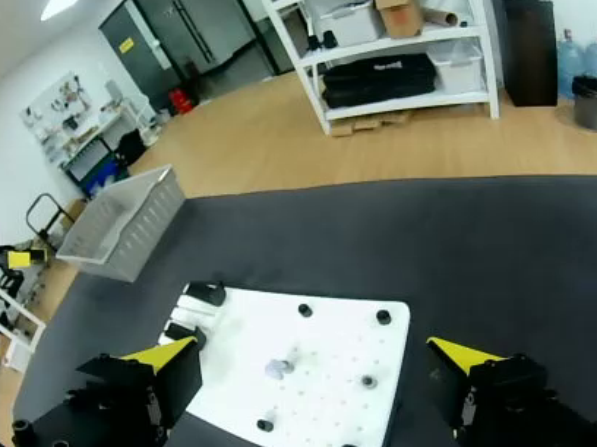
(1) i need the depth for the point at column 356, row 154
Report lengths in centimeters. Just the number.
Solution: 183.1
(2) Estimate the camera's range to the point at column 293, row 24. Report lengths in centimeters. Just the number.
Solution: 291.9
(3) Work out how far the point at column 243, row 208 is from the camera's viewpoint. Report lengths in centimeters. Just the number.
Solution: 49.9
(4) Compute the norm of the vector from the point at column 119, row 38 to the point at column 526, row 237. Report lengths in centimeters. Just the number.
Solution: 532.5
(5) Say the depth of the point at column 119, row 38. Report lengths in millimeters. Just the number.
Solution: 3552
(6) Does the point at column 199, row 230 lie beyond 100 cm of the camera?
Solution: Nope
